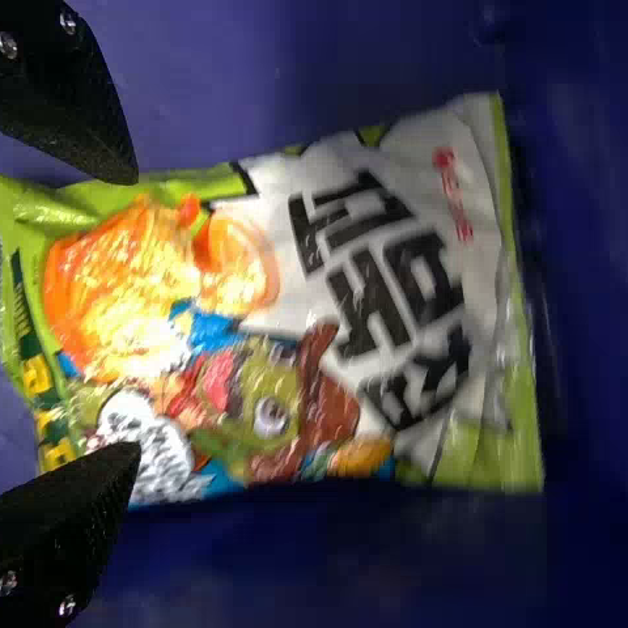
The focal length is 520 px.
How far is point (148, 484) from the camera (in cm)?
20.5
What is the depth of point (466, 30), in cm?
23.5
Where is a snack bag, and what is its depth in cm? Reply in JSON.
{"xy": [295, 314], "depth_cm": 20.0}
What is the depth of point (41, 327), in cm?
21.0
